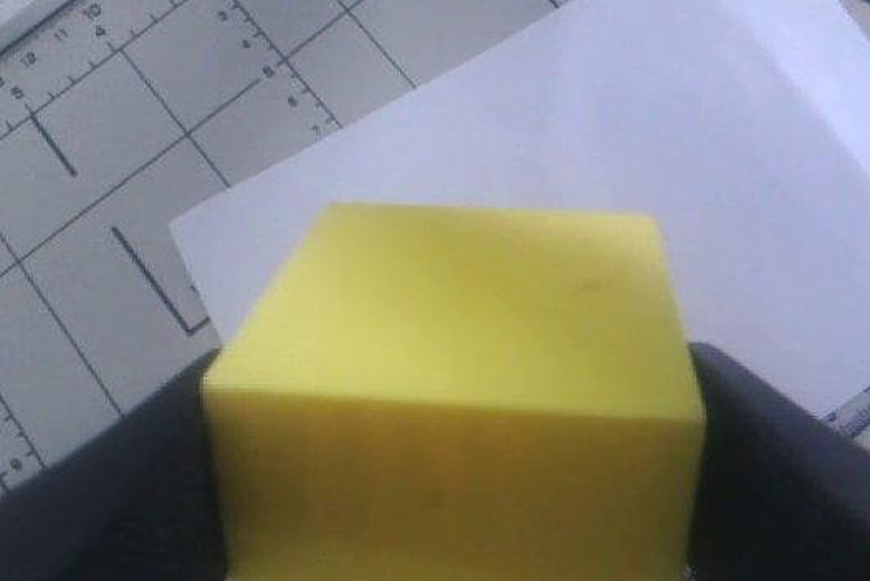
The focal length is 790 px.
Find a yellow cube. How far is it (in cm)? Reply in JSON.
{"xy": [477, 321], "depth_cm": 11.2}
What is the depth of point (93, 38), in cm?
21.1
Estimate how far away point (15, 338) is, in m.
0.19
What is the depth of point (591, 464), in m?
0.10
